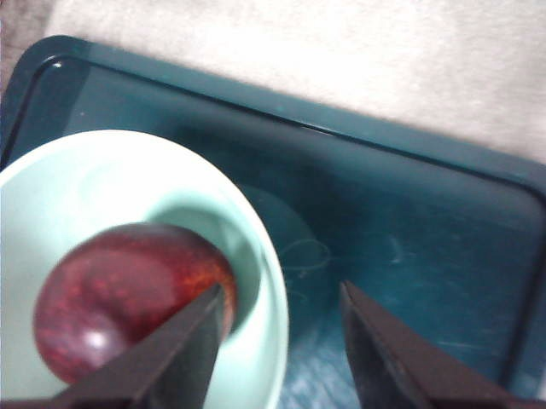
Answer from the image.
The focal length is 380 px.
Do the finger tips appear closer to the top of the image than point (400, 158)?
Nope
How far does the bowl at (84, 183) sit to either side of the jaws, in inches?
2.9in left
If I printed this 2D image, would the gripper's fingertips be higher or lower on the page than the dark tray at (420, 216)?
Lower
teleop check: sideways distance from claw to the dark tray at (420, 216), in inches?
2.2in right
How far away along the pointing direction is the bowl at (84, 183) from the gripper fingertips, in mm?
34mm
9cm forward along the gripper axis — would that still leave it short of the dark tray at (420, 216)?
Nope
